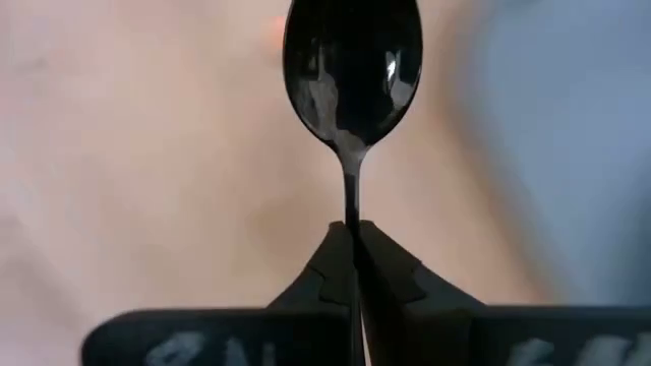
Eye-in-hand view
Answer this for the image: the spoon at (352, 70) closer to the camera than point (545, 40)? yes
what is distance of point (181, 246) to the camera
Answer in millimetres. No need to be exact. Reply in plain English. The distance from the camera to point (181, 246) is 148 millimetres.
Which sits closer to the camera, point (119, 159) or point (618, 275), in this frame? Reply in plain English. Of the two, point (119, 159) and point (618, 275), the one nearest the camera is point (119, 159).
